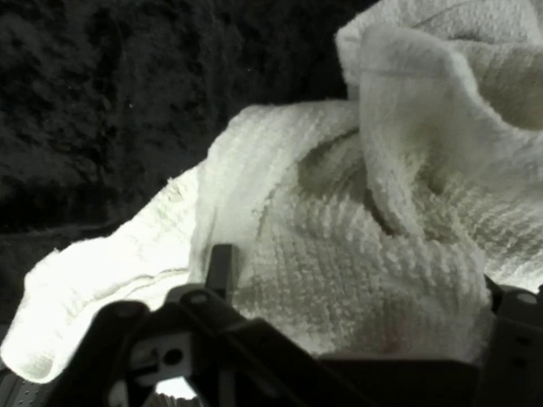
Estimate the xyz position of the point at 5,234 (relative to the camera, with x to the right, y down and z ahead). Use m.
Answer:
(-0.136, 0.016, 0.207)

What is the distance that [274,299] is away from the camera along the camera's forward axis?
0.443 feet

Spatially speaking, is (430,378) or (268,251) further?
(268,251)

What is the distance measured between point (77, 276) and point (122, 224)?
0.148 feet

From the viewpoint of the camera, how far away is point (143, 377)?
11.0 cm

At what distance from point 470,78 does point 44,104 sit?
16.5 centimetres

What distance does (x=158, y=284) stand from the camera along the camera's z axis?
21.9 centimetres

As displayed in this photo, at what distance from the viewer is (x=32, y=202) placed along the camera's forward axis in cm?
20.2

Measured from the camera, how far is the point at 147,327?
0.107 meters

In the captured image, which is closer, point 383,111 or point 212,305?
point 212,305

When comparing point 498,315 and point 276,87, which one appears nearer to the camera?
point 498,315

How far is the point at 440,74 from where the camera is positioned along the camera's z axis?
0.125 meters

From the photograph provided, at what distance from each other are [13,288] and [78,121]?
0.112 metres

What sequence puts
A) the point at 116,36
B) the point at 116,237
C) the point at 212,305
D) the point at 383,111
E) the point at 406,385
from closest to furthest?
the point at 406,385, the point at 212,305, the point at 383,111, the point at 116,36, the point at 116,237

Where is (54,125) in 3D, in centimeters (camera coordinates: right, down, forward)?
(-9.6, -3.5, 18.1)

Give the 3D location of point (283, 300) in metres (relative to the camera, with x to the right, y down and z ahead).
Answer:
(0.004, 0.031, 0.134)

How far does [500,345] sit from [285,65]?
11.9 cm

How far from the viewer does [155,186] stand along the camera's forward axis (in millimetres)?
193

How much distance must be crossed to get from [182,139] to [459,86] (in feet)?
0.360

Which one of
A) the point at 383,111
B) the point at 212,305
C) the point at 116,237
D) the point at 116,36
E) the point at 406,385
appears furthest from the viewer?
the point at 116,237

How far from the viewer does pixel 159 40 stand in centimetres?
16.1

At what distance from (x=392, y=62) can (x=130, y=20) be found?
9.9 cm

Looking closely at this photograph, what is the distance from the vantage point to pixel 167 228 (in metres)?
0.202
